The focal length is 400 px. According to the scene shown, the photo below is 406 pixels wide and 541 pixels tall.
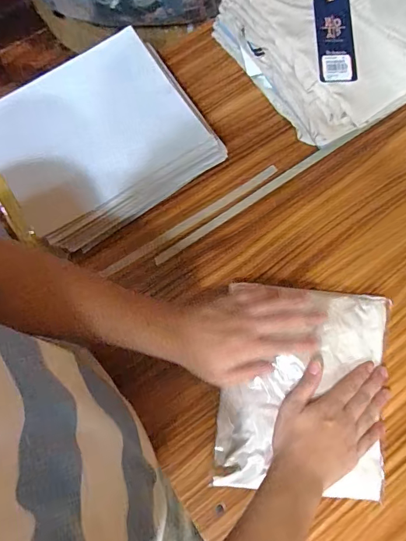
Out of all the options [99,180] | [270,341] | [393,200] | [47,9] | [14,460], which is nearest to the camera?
[14,460]

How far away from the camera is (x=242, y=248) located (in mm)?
566

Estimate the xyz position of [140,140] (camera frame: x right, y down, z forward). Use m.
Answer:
(-0.082, -0.174, 0.529)

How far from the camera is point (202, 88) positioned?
2.012ft

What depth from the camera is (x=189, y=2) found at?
1180 millimetres

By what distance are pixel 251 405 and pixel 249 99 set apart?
0.445 meters

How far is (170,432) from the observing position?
528mm

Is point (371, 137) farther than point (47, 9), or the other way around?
point (47, 9)

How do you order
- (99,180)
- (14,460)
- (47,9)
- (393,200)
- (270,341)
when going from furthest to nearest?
(47,9), (393,200), (99,180), (270,341), (14,460)

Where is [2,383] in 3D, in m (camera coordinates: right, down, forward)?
(-0.126, 0.071, 0.263)

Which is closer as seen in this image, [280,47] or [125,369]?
[280,47]

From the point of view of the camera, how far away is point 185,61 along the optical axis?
621 millimetres

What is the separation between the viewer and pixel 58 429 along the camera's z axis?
1.027 ft

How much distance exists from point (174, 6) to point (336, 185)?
3.103ft

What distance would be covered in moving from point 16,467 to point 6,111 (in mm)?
466

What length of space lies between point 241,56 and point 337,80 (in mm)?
204

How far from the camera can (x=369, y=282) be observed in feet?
1.803

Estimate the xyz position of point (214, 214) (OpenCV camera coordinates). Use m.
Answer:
(0.018, -0.081, 0.573)

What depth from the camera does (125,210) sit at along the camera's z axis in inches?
21.07

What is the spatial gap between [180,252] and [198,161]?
0.423 ft

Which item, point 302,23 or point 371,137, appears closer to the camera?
point 302,23

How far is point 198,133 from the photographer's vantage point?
525 millimetres

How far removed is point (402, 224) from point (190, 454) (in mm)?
433
